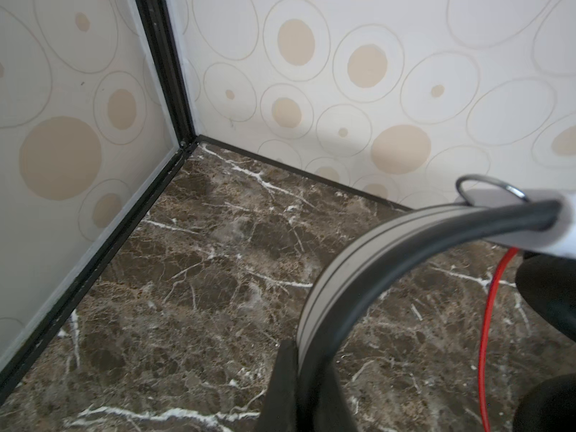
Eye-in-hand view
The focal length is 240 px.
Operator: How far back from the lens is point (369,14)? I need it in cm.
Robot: About 30.9 centimeters.
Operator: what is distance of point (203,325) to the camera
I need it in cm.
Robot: About 34.1 centimeters.
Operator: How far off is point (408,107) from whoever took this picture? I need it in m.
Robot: About 0.379 meters.
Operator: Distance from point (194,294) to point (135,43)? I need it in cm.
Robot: About 36.6 centimeters.
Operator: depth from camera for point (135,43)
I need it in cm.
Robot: About 38.2 centimeters.
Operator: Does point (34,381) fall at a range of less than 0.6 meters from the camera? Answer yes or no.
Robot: Yes.
